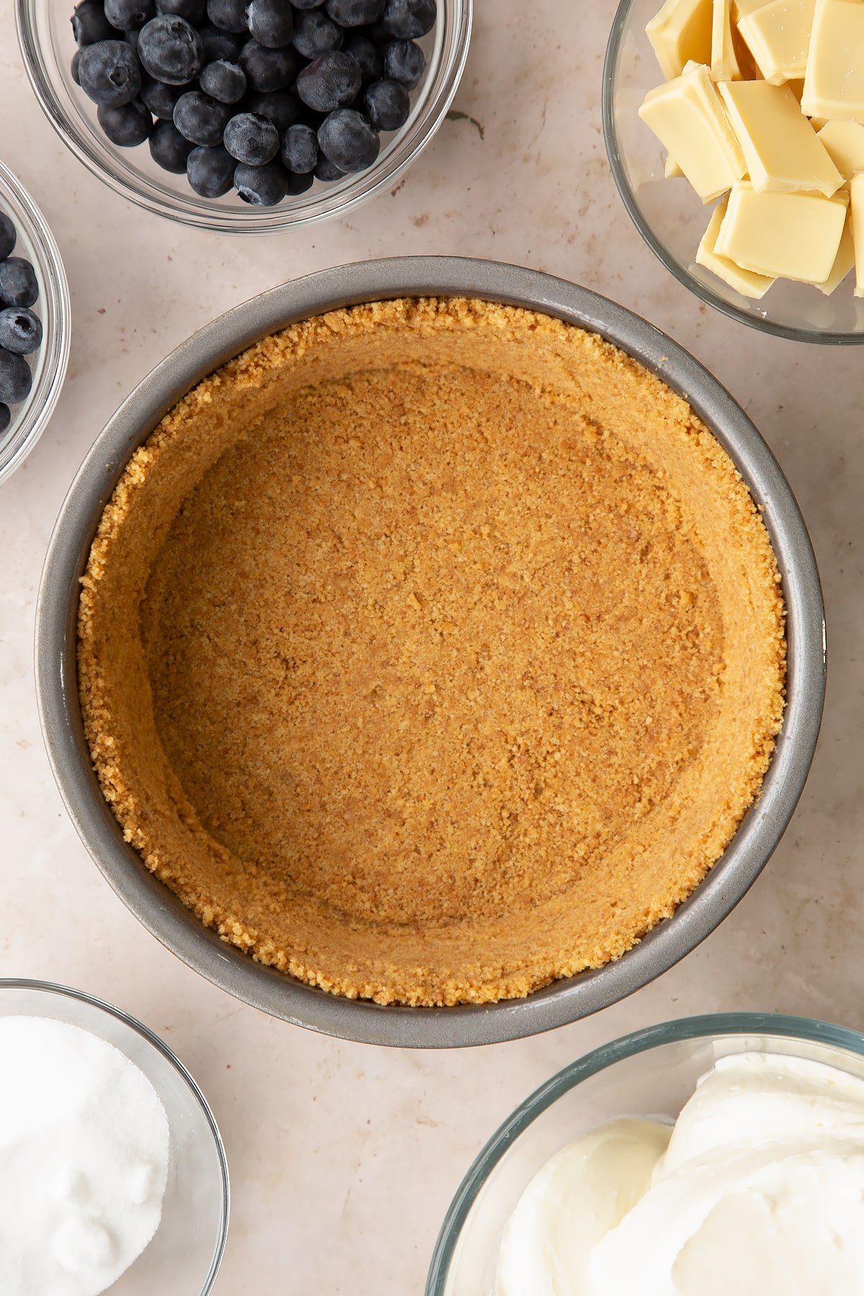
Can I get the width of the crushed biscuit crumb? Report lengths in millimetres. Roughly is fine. I'd say 191 mm.
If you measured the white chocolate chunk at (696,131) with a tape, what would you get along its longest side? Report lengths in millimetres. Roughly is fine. Around 30 mm long.
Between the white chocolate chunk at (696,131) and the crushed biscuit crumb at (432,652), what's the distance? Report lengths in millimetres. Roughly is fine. Looks like 150 mm.
